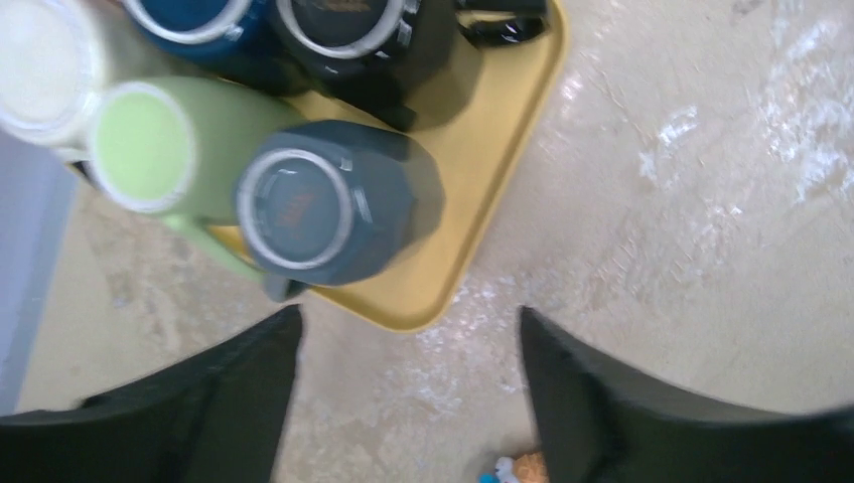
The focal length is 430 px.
For a loop over y counting down from height-1 in top-left-origin pixel coordinates, which is reached first, the dark blue mug at pixel (215, 32) or the green mug at pixel (179, 130)? The green mug.
If the dark blue mug at pixel (215, 32) were pushed to the right in the image, would it end up nearer the photo's centre? Yes.
Would taping a card over the right half of the image leave the green mug at pixel (179, 130) mostly uncovered? Yes.
Suppose the planner flips the frame vertically. Which side, left or right, holds the dark blue mug at pixel (215, 32)? Left.
